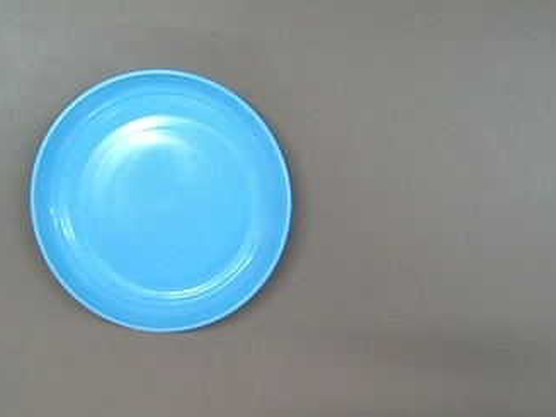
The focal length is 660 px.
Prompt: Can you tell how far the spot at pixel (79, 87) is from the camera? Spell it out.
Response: five hundred eighteen millimetres

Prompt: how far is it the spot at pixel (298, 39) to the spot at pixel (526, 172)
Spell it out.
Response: two hundred nine millimetres

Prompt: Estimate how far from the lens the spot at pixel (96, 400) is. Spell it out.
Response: five hundred thirty-two millimetres

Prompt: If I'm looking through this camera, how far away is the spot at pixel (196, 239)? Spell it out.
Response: five hundred twenty-three millimetres

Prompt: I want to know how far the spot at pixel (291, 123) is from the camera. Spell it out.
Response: five hundred twenty-nine millimetres

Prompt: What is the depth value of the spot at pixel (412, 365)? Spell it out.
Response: five hundred forty-five millimetres

